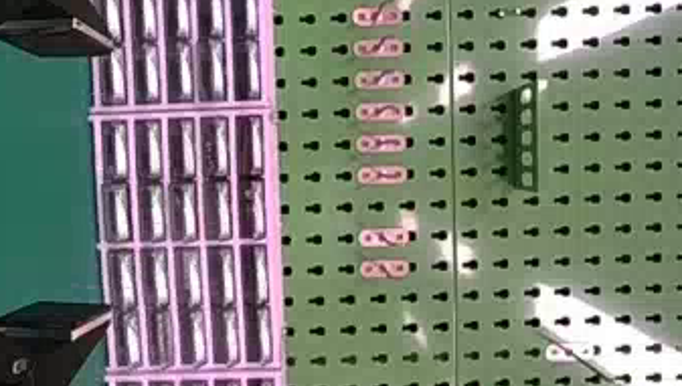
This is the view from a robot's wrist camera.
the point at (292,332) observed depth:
71.4cm
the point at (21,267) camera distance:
39.2cm
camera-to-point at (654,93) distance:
72.2cm
